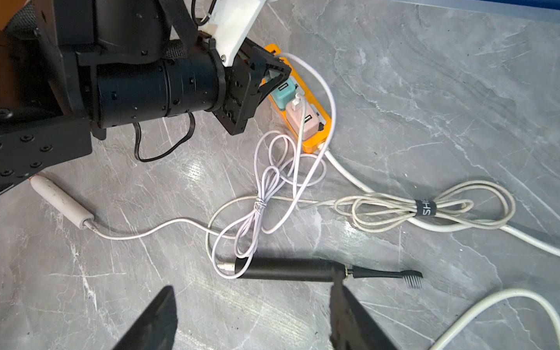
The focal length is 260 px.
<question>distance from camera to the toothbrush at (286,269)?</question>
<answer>About 13.3 inches.</answer>
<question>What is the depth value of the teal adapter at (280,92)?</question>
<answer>About 12.5 inches.</answer>
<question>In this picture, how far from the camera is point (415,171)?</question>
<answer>About 14.1 inches.</answer>
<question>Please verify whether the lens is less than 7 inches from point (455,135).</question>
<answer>No.</answer>
